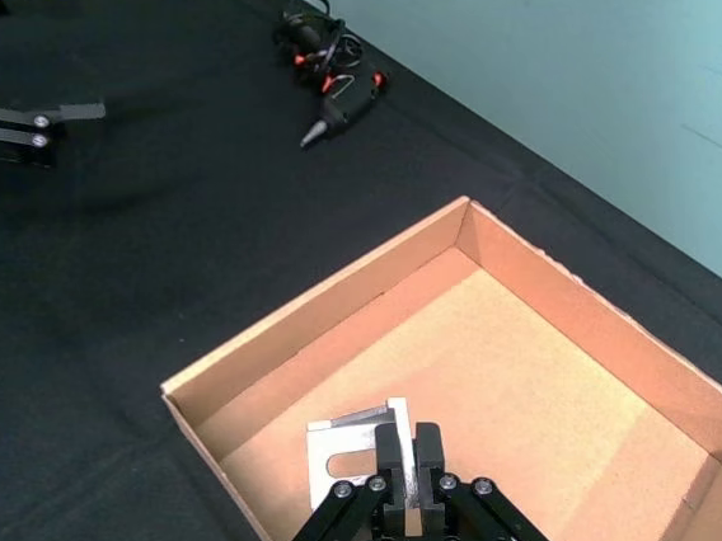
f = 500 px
(1) Is the point at (285, 282) further away from the camera than the point at (143, 155)?
Solution: No.
(2) I'm wondering how far the point at (347, 112) is from the point at (132, 429). (in cm) Round it. Number only.
Solution: 27
(3) What's the depth of the point at (261, 154) in this frame? (in cm) Round it. Number only.
Solution: 37
(4) Would the point at (429, 269) be more than 20 centimeters from the camera in this shot?
Solution: Yes.
(5) Which of the two, the point at (538, 446) or the point at (347, 112), is further from the camera?
Solution: point at (347, 112)
